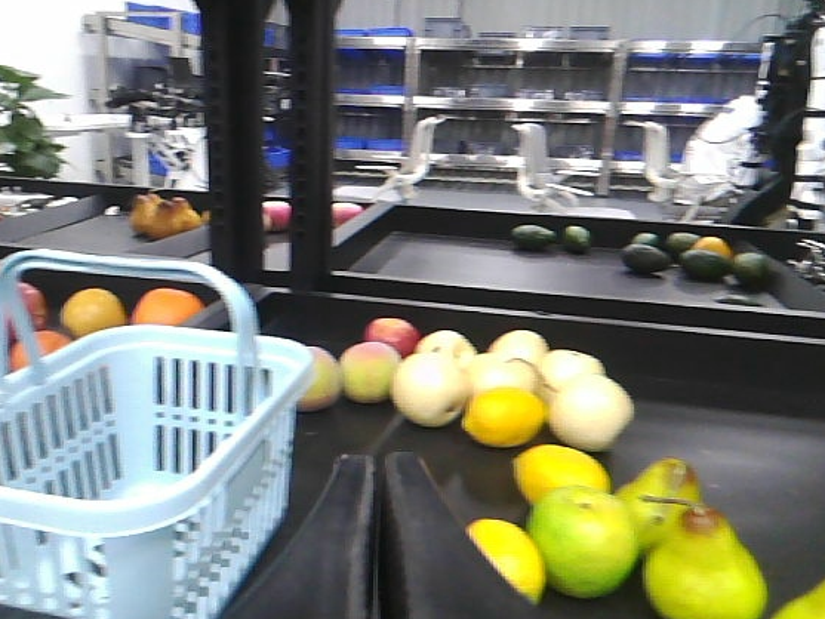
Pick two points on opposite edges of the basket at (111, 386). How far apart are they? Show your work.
Physical size: about 21.6 cm
Edge pixels: (64, 616), (138, 257)
Apparent size = sqrt((138 - 64)^2 + (616 - 257)^2) = 367 px
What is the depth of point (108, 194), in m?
2.03
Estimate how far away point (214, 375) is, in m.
0.66
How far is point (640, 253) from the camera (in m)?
1.50
